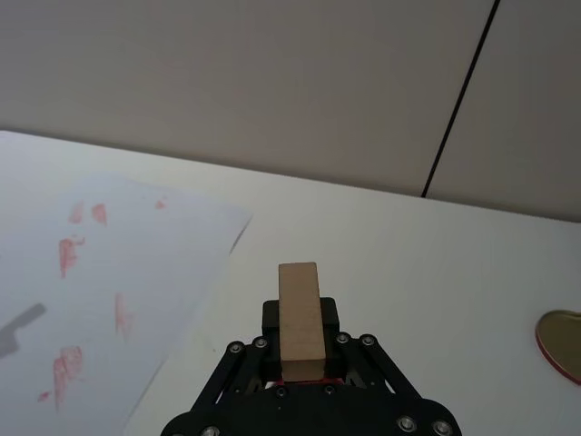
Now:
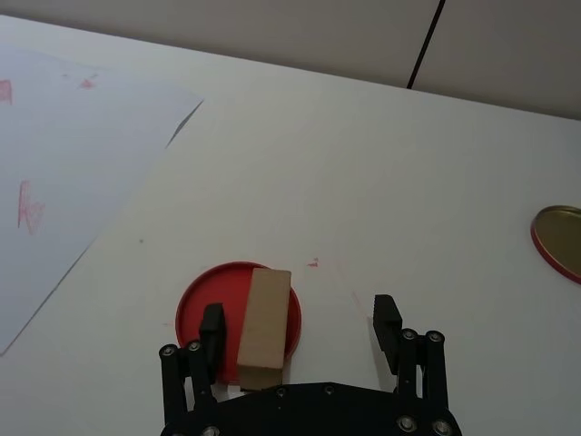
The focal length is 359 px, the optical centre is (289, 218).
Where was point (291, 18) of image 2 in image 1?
[322, 146]
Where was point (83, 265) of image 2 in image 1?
[167, 367]
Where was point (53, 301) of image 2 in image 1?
[146, 398]
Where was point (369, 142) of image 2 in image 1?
[390, 250]
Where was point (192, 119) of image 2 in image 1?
[244, 233]
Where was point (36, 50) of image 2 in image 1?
[121, 176]
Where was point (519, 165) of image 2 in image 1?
[523, 268]
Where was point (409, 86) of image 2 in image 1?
[424, 194]
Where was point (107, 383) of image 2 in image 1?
out of view
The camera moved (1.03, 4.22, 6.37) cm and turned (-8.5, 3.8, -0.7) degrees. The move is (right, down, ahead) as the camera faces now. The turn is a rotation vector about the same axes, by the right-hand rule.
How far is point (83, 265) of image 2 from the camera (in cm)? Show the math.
Same point in image 1: (167, 367)
Lens distortion: small
With the camera's turn undone = (167, 367) rotated by (8.5, -3.8, 0.7) degrees = (145, 309)
Shift in x = 145 - 83 = 62 px
Pixels from centre = 145 - 289 = -144 px
Depth = (focal length * move right - pixels from centre * move ahead) / shift = (359 * 1.03 - (-144) * 6.37) / 62 = (369.77 - (-917.28)) / 62 = 1287.05 / 62 = 20.8 cm
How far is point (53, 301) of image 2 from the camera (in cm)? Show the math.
Same point in image 1: (146, 398)
Lens distortion: small
With the camera's turn undone = (146, 398) rotated by (8.5, -3.8, 0.7) degrees = (125, 338)
Shift in x = 125 - 53 = 72 px
Pixels from centre = 125 - 289 = -164 px
Depth = (focal length * move right - pixels from centre * move ahead) / shift = (359 * 1.03 - (-164) * 6.37) / 72 = (369.77 - (-1044.68)) / 72 = 1414.45 / 72 = 19.6 cm
